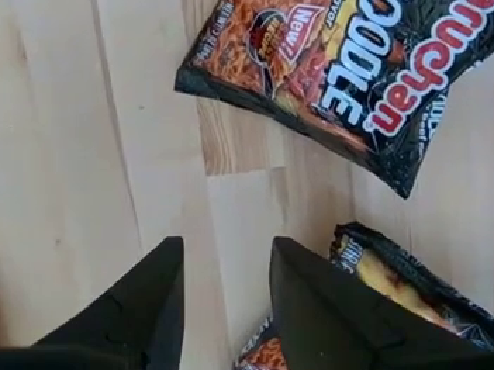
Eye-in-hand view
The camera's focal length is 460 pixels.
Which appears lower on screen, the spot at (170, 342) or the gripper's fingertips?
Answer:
In the image, the spot at (170, 342) appears lower than the gripper's fingertips.
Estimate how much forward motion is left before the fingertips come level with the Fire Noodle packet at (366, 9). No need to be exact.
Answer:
Approx. 10 centimetres.
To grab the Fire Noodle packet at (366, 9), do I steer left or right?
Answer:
The Fire Noodle packet at (366, 9)? right.
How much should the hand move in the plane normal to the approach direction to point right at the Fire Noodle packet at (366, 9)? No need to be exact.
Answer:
Move the gripper 6 centimetres to the right and 6 centimetres up.
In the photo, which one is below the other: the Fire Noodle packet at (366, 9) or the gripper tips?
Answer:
In the photo, the gripper tips are below the Fire Noodle packet at (366, 9).
